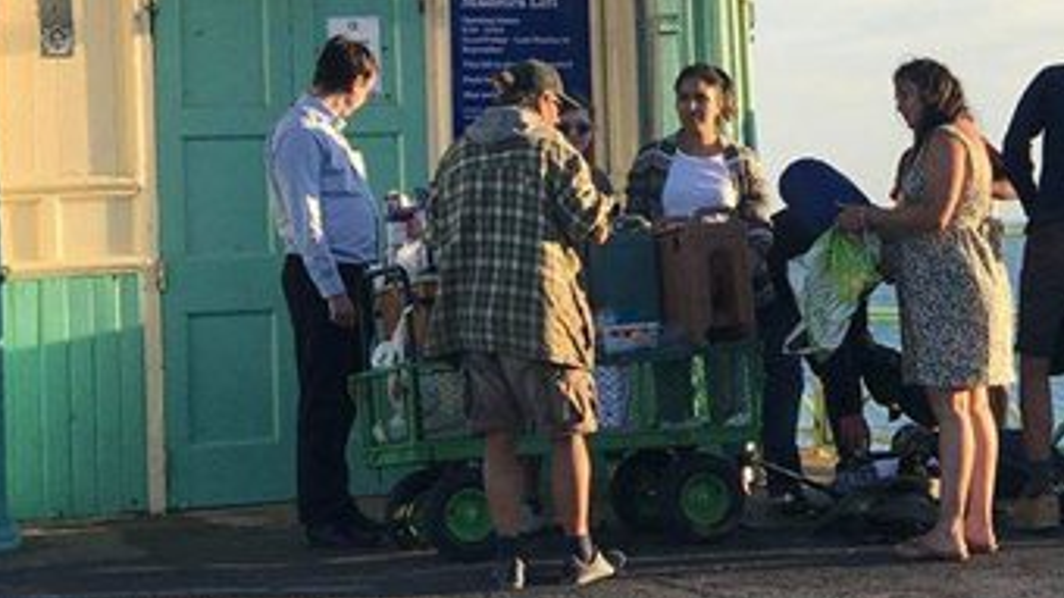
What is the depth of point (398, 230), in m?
10.508
